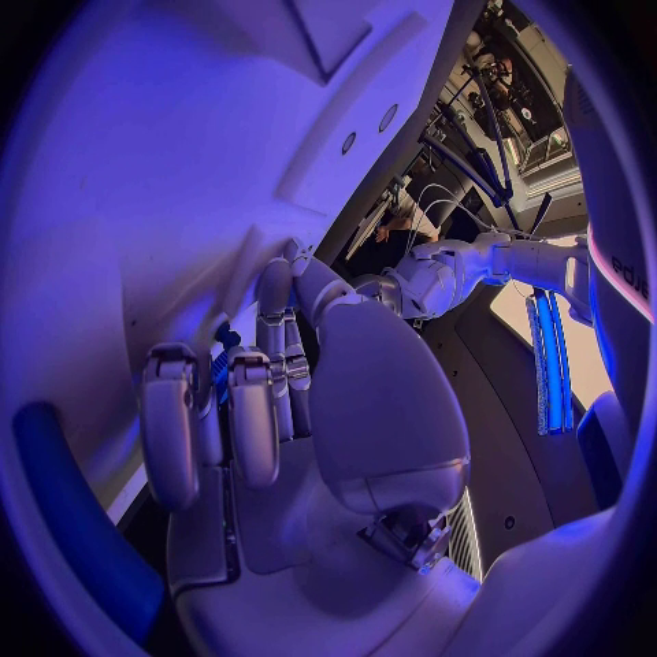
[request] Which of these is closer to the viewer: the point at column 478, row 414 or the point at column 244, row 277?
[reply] Between the point at column 478, row 414 and the point at column 244, row 277, the lens is nearest to the point at column 244, row 277.
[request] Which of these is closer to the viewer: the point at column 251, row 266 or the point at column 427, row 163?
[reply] Between the point at column 251, row 266 and the point at column 427, row 163, the lens is nearest to the point at column 251, row 266.
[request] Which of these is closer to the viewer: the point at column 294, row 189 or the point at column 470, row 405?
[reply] Between the point at column 294, row 189 and the point at column 470, row 405, the lens is nearest to the point at column 294, row 189.
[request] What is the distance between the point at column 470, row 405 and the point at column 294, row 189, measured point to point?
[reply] From the point at column 470, row 405 to the point at column 294, row 189 it is 218 cm.
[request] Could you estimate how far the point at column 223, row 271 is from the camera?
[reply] The estimated depth of the point at column 223, row 271 from the camera is 9 cm.
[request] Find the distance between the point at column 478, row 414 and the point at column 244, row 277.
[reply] Measured in 3D, the distance from the point at column 478, row 414 to the point at column 244, row 277 is 210 cm.
